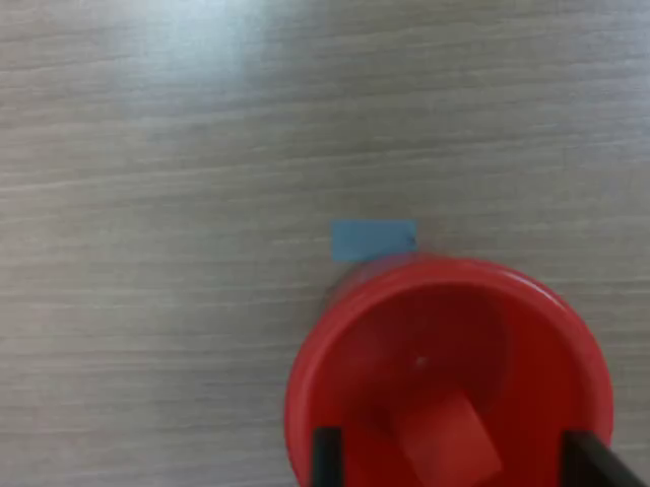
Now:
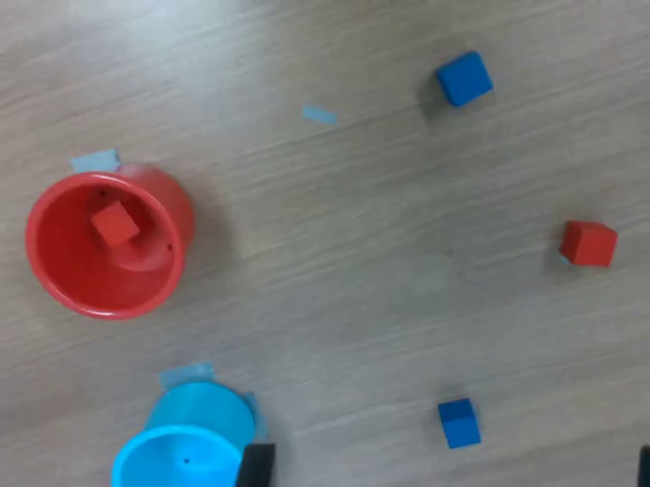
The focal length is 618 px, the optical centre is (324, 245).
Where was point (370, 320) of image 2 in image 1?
out of view
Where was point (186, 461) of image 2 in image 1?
out of view
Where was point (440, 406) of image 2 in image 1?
out of view
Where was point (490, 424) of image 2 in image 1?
out of view
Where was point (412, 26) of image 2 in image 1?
out of view
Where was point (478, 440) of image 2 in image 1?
out of view
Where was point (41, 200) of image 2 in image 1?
[362, 290]
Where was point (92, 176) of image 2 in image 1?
[488, 267]
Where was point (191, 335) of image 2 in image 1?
out of view
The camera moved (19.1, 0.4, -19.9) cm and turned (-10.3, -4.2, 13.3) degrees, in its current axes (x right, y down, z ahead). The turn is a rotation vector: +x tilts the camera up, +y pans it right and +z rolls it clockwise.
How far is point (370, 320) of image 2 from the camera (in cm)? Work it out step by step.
In image 1: out of view, so can't triangulate
Depth ≈ 47.7 cm
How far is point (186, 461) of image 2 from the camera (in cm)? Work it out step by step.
In image 1: out of view, so can't triangulate
Depth ≈ 51.3 cm
